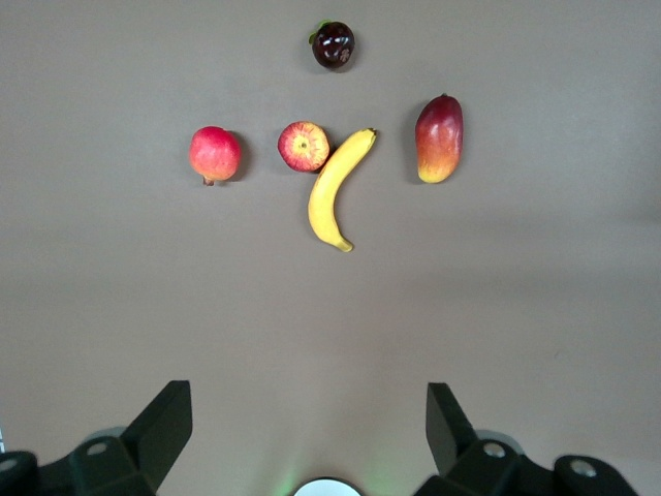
- Report the depth value at the apple located at (x=305, y=146). Answer in centimeters.
- That's 56.8 cm.
- How far does the camera sit from the spot at pixel (x=358, y=389), in centimeters?
- Approximately 70.1 cm.
- The banana located at (x=324, y=192) is less than 30 cm from camera, true? Yes or no?
- No.
- Need depth of the spot at pixel (x=476, y=27) from the camera. Answer in centimeters.
- About 57.7 cm from the camera.
- I want to know how far the spot at pixel (x=358, y=389) is from the apple located at (x=305, y=146). Answer in centimeters.
- Somewhere around 42.1 cm.
- What distance is the spot at pixel (x=473, y=215) from the camera at, in centimeters?
- Roughly 62.8 cm from the viewpoint.
